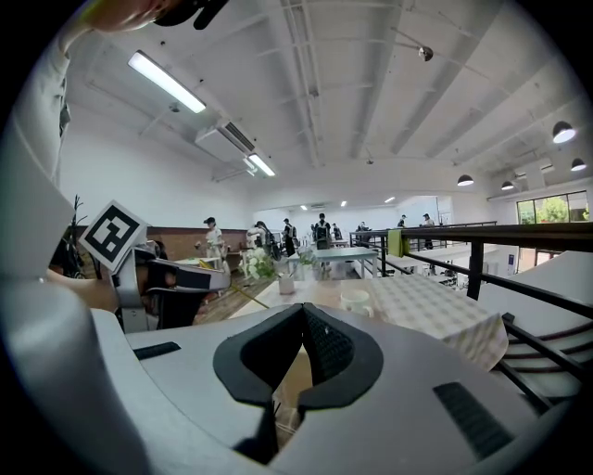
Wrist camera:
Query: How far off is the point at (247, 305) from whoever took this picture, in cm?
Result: 57.6 centimeters.
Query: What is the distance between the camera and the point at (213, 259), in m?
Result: Its depth is about 2.219 meters.
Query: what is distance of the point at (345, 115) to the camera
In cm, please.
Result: About 226.3 centimeters.
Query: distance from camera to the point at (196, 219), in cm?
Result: Around 264.5 centimeters.
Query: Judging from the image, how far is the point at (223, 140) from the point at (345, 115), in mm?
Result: Best guess: 2386 millimeters.
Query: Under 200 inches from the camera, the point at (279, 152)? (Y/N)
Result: Y.
